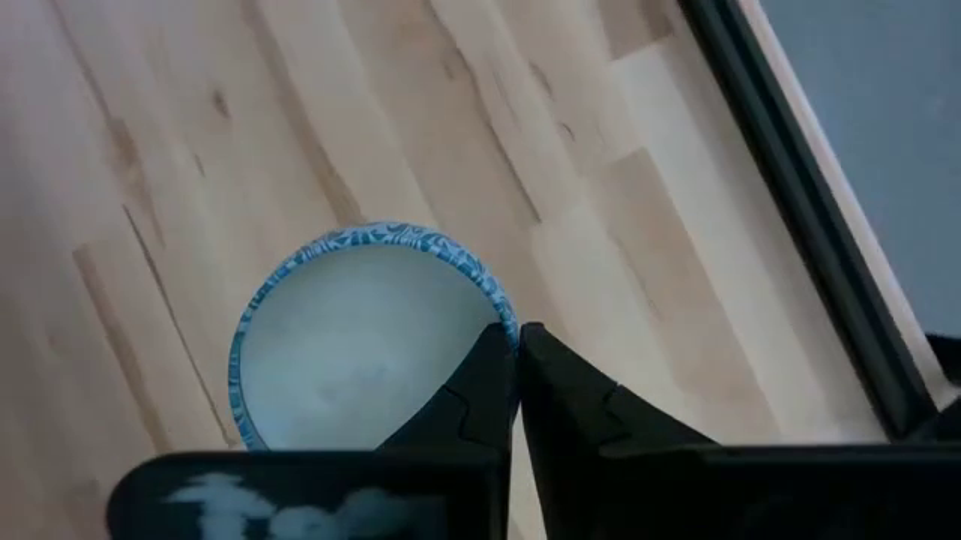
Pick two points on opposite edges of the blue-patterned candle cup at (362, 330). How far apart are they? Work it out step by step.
True size ≈ 5.7 cm
Opposite edges: (236, 421), (469, 254)
Size in the image = √((469 − 236)² + (421 − 254)²) = 287 px
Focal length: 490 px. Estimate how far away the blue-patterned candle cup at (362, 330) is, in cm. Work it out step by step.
Depth = focal length × true size ÷ size in the image = 490 × 5.7 ÷ 287 = 9.7 cm
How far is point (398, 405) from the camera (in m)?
0.105
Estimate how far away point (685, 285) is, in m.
0.287
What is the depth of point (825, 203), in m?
0.267
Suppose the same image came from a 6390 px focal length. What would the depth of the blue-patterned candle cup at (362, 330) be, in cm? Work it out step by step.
Depth = focal length × true size ÷ size in the image = 6390 × 5.7 ÷ 287 = 126.9 cm
